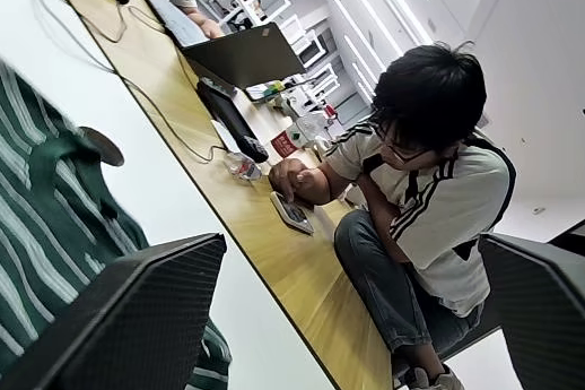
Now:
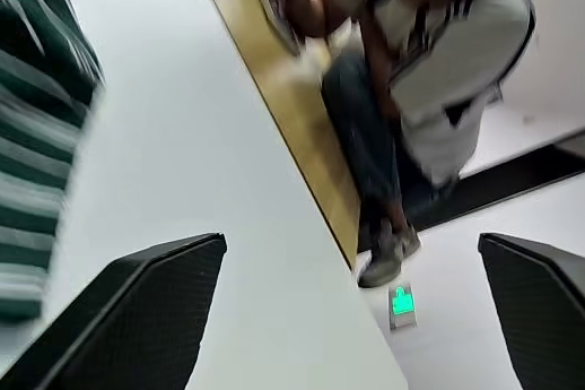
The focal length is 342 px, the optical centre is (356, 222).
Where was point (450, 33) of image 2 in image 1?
[440, 188]
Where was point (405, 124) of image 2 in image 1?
[419, 268]
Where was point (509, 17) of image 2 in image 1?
[490, 170]
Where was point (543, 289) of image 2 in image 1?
on the gripper
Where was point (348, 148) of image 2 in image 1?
[367, 300]
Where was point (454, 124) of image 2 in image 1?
[466, 259]
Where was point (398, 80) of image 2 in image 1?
[402, 230]
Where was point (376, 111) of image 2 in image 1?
[388, 259]
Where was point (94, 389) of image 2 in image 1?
on the gripper
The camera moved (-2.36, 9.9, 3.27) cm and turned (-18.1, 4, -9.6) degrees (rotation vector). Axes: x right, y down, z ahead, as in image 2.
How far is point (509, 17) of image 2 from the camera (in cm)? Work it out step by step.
In image 1: (490, 170)
Lens distortion: small
With the camera's turn undone = (490, 170) rotated by (18.1, -4, 9.6) degrees = (491, 77)
Shift in y = 77 - 17 = 60 px
Pixels from centre = 77 - 222 = -145 px
Depth = (focal length * move down - pixels from centre * move ahead) / shift = (342 * 9.9 - (-145) * 3.27) / 60 = (3385.8 - (-474.15)) / 60 = 3859.95 / 60 = 64.3 cm
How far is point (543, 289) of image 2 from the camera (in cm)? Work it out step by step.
In image 1: it moves with the camera, so can't triangulate
Estimated depth ~ 7.1 cm
